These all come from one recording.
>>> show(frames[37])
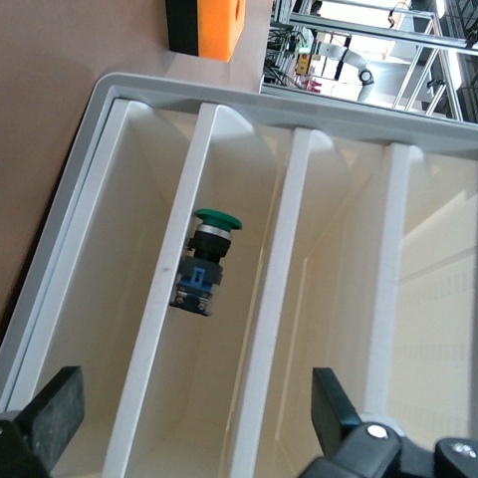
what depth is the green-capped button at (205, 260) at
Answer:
11.3 inches
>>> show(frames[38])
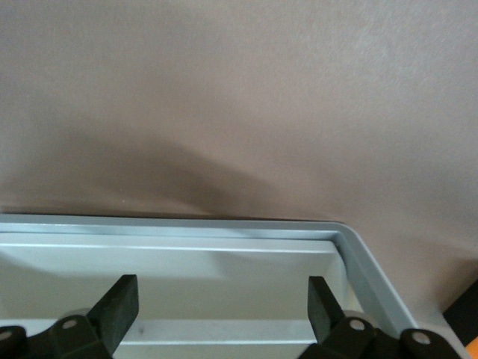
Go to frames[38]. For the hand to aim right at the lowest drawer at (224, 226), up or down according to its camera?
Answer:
up
